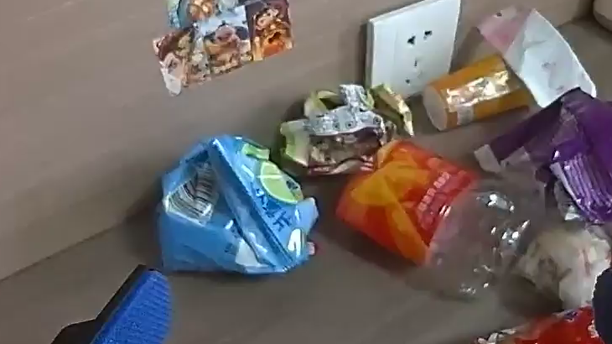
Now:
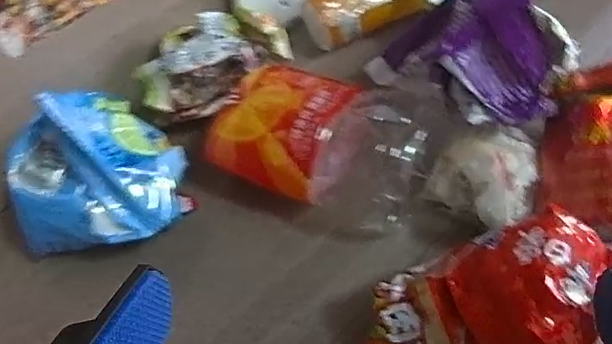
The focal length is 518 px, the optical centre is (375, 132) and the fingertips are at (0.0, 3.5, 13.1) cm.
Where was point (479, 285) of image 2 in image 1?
out of view
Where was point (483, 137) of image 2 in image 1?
[572, 231]
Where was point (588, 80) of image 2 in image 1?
out of view
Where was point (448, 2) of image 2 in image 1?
[553, 107]
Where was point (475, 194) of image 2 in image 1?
[559, 277]
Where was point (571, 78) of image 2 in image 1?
out of view
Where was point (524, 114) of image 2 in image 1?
[607, 216]
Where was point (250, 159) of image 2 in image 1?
[377, 221]
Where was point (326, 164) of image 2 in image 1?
[440, 235]
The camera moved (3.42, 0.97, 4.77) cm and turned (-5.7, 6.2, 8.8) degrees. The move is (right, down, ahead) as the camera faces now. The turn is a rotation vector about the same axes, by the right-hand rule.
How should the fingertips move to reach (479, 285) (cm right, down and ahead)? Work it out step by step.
Same point in image 1: out of view, so can't triangulate
Depth by eye ≈ 17.7 cm
Right of the camera ≈ 3.7 cm
Down from the camera ≈ 5.5 cm
Offset = (right, down, depth) − fingertips = (3.7, 5.5, 17.7) − (0.0, 3.5, 13.1) = (3.7, 2.0, 4.6) cm
Between the fingers? no
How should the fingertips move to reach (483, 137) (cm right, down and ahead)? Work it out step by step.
Same point in image 1: (572, 231)
Lens distortion: too large to triangulate
Depth by eye ≈ 23.0 cm
Right of the camera = (x − centre x) × depth / focal length = (483 − 375) × 23.0 / 518 = 4.8 cm
Down from the camera = (y − centre y) × depth / focal length = (137 − 132) × 23.0 / 518 = 0.2 cm
Offset = (right, down, depth) − fingertips = (4.8, 0.2, 23.0) − (0.0, 3.5, 13.1) = (4.8, -3.3, 9.9) cm
Between the fingers? no
